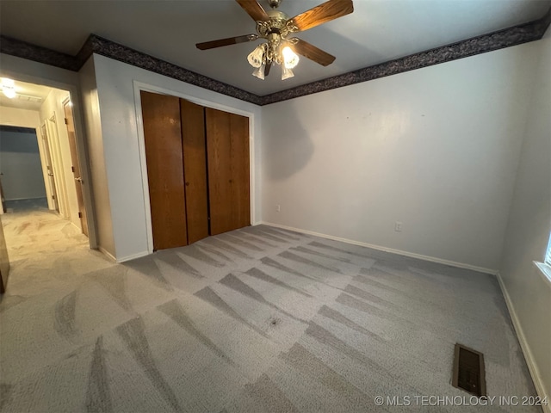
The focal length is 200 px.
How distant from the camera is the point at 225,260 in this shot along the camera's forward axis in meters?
2.55

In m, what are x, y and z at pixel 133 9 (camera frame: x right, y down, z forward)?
(-1.18, -1.65, 1.70)

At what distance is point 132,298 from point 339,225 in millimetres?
2743

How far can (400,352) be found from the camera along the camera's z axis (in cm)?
130

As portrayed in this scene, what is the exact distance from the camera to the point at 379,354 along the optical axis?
4.19ft

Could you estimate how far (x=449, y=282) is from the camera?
207 centimetres

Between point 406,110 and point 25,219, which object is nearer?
point 406,110

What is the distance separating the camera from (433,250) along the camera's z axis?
253cm

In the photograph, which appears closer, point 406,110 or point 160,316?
point 160,316

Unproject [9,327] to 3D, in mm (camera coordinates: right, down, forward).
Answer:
(-1873, 850, 1437)

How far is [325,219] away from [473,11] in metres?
2.63

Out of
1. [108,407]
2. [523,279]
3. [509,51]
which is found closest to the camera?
[108,407]

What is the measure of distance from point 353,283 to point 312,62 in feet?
8.60

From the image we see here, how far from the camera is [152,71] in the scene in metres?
2.50

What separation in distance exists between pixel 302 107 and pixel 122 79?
2422 millimetres

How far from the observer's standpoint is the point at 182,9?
1.71 metres

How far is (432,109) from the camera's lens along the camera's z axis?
2.37m

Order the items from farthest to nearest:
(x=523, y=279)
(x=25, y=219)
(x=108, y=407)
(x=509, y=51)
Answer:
(x=25, y=219) → (x=509, y=51) → (x=523, y=279) → (x=108, y=407)

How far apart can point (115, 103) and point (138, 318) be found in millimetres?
2238

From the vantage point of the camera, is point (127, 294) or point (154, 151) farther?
point (154, 151)

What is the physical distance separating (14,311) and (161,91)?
2.56 m

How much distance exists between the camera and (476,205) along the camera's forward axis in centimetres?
224

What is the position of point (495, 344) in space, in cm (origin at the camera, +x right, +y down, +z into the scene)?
(146, 92, 136)
